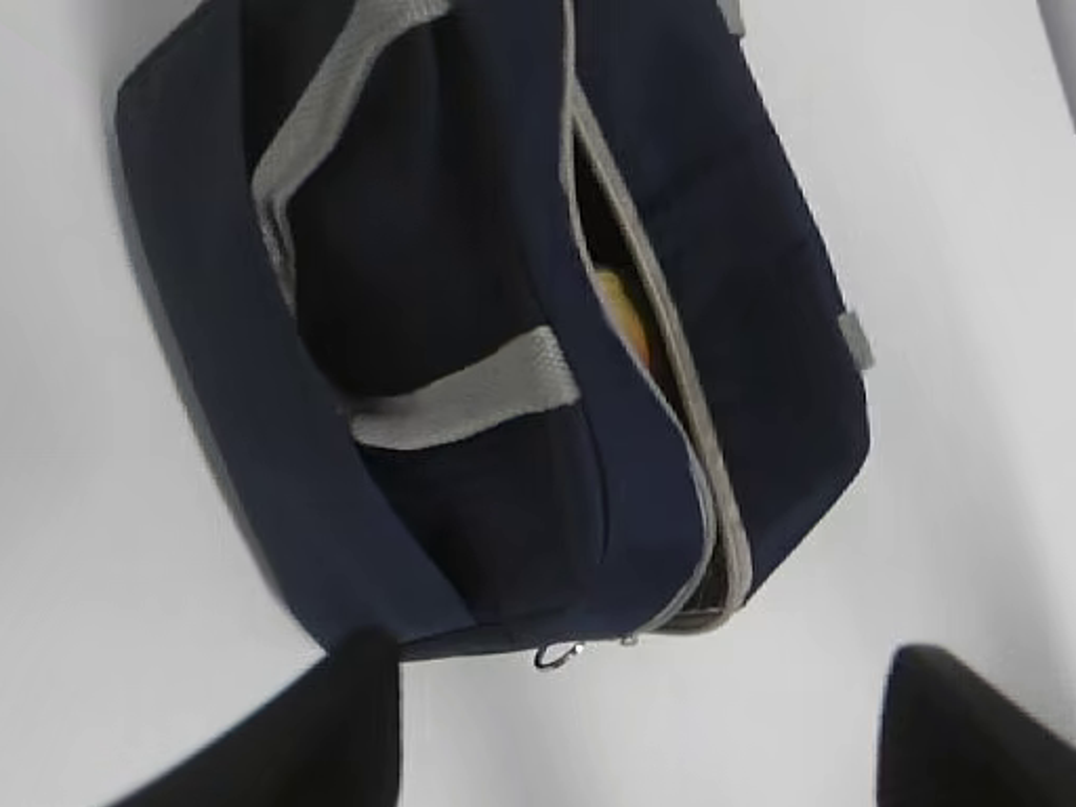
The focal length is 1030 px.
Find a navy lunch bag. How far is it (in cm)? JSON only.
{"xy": [513, 330], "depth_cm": 27.0}
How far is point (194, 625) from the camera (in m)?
0.397
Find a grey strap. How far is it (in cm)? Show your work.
Position in the image: (528, 379)
Edges: (450, 374), (475, 434)
Apparent size = √((475 − 450)² + (434 − 374)²) = 65 px
True size ≈ 1.8 cm
Distance from the camera = focal length × true size / apparent size = 1030 × 1.8 / 65 = 28.5 cm
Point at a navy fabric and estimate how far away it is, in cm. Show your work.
Position in the image: (667, 78)
Edges: (673, 291), (820, 240)
Apparent size = √((820 − 673)² + (291 − 240)²) = 156 px
True size ≈ 4.8 cm
Distance from the camera = focal length × true size / apparent size = 1030 × 4.8 / 156 = 31.7 cm
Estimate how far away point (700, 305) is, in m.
0.331
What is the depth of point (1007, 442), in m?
0.687
